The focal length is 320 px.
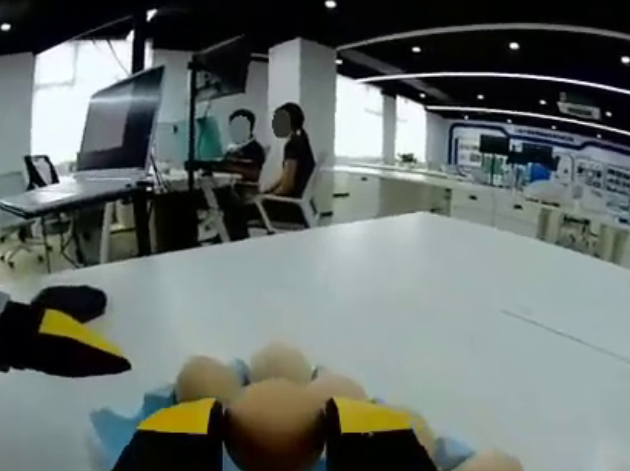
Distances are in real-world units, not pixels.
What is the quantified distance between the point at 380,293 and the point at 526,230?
2335 mm

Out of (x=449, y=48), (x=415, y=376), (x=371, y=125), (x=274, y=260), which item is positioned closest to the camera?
(x=415, y=376)

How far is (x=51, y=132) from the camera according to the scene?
296.4 cm

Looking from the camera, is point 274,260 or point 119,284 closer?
point 119,284

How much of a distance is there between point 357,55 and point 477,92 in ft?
8.580

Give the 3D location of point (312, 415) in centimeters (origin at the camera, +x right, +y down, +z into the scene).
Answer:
(0.1, 6.1, 9.9)

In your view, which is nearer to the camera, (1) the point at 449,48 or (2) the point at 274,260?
(2) the point at 274,260

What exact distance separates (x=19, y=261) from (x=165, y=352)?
334.7 centimetres

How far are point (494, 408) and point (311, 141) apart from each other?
14.792ft

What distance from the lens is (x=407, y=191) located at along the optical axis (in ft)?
11.062

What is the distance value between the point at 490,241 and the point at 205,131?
1487 mm

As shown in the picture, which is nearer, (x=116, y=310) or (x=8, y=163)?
(x=116, y=310)

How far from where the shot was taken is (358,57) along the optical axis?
16.526ft

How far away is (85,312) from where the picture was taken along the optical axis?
0.883ft

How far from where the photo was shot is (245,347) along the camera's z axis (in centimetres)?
27.7

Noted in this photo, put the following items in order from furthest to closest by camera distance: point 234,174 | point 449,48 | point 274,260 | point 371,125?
1. point 371,125
2. point 449,48
3. point 234,174
4. point 274,260

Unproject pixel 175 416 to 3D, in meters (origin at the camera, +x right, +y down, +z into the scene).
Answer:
(-0.040, 0.055, 0.080)

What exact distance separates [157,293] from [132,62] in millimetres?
599

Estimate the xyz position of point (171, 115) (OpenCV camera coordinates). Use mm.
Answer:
(-2023, -1766, 4136)

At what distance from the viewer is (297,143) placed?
2.069 meters

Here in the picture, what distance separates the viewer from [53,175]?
5.887 ft

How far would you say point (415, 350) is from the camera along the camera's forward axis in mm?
290

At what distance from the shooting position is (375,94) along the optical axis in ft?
18.543
